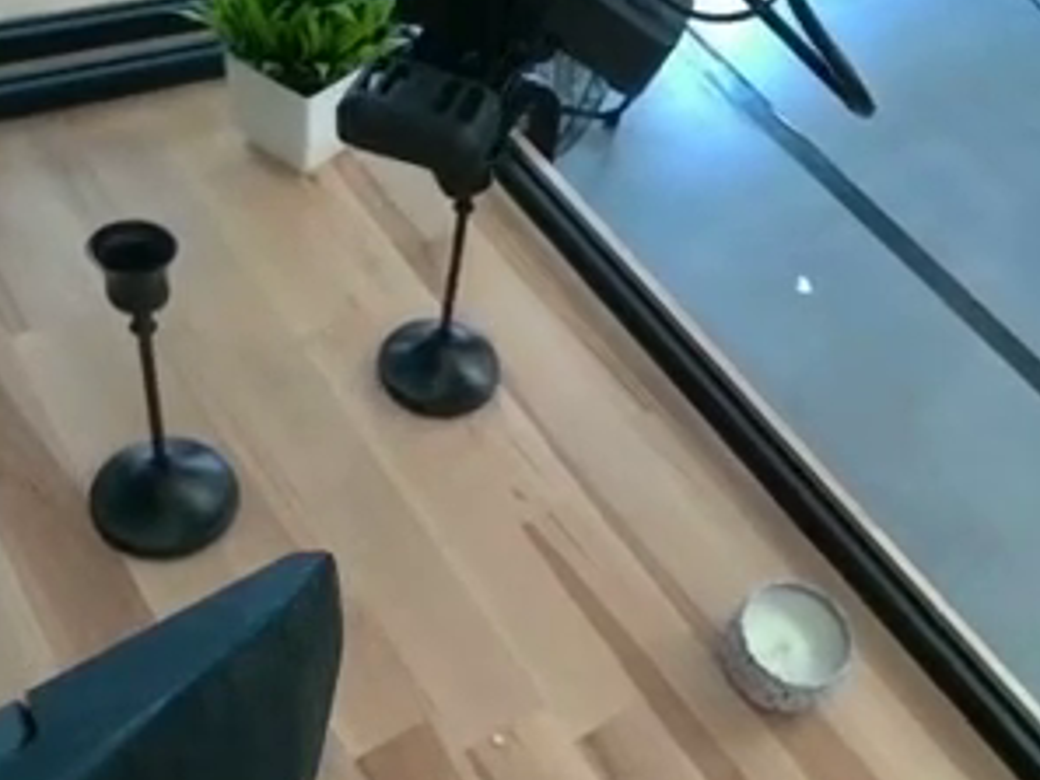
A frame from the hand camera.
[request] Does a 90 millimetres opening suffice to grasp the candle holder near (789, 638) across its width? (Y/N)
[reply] Y
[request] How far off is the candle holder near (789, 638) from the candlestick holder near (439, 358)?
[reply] Around 248 millimetres
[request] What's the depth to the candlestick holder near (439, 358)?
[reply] Around 645 millimetres
